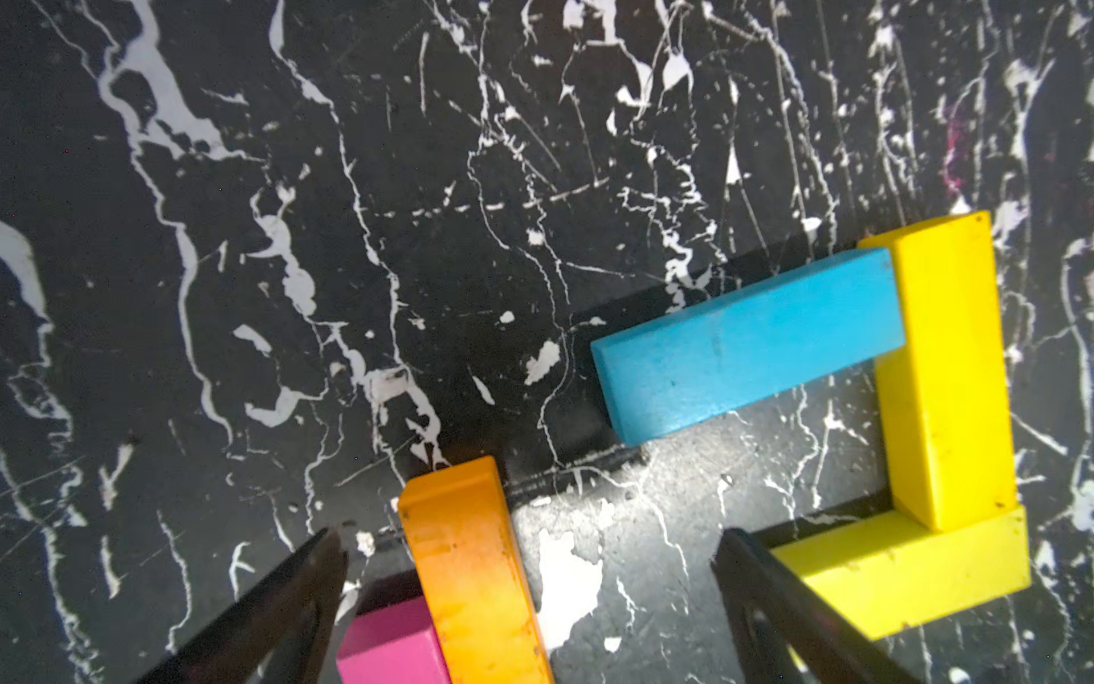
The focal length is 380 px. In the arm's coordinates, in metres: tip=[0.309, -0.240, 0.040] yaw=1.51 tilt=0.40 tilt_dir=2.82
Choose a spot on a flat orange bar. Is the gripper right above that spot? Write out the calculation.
Flat orange bar: at (473, 567)
Spot straight below the gripper: (526, 494)
Offset right in the picture ≈ -0.016 m
Offset up in the picture ≈ -0.013 m
Picture right, in the arm's axes = (cos(yaw), sin(yaw)) = (cos(1.51), sin(1.51)) = (0.061, 0.998)
Picture up, in the arm's axes = (-sin(yaw), cos(yaw)) = (-0.998, 0.061)
Move = offset right * picture right + offset up * picture up = -0.016 * (0.061, 0.998) + (-0.013) * (-0.998, 0.061) = (0.012, -0.017) m
Goal = tip + move = (0.309, -0.240) + (0.012, -0.017) = (0.321, -0.257) m
Distance to move = sqrt(0.012^2 + (-0.017)^2) = 0.021 m
Lined up (within 0.02 m)? 0.021 >= 0.02, so no
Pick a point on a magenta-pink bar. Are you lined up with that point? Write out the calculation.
Magenta-pink bar: at (390, 644)
Spot straight below the gripper: (526, 494)
Offset right in the picture ≈ -0.040 m
Offset up in the picture ≈ -0.034 m
Picture right, in the arm's axes = (cos(yaw), sin(yaw)) = (cos(1.51), sin(1.51)) = (0.061, 0.998)
Picture up, in the arm's axes = (-sin(yaw), cos(yaw)) = (-0.998, 0.061)
Move = offset right * picture right + offset up * picture up = -0.040 * (0.061, 0.998) + (-0.034) * (-0.998, 0.061) = (0.031, -0.042) m
Goal = tip + move = (0.309, -0.240) + (0.031, -0.042) = (0.340, -0.282) m
Distance to move = sqrt(0.031^2 + (-0.042)^2) = 0.052 m
Lined up (within 0.02 m)? 0.052 >= 0.02, so no
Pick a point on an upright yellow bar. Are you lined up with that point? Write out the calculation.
Upright yellow bar: at (947, 366)
Spot straight below the gripper: (526, 494)
Offset right in the picture ≈ 0.126 m
Offset up in the picture ≈ 0.040 m
Picture right, in the arm's axes = (cos(yaw), sin(yaw)) = (cos(1.51), sin(1.51)) = (0.061, 0.998)
Picture up, in the arm's axes = (-sin(yaw), cos(yaw)) = (-0.998, 0.061)
Move = offset right * picture right + offset up * picture up = 0.126 * (0.061, 0.998) + 0.040 * (-0.998, 0.061) = (-0.032, 0.128) m
Goal = tip + move = (0.309, -0.240) + (-0.032, 0.128) = (0.277, -0.112) m
Distance to move = sqrt((-0.032)^2 + 0.128^2) = 0.132 m
Lined up (within 0.02 m)? 0.132 >= 0.02, so no
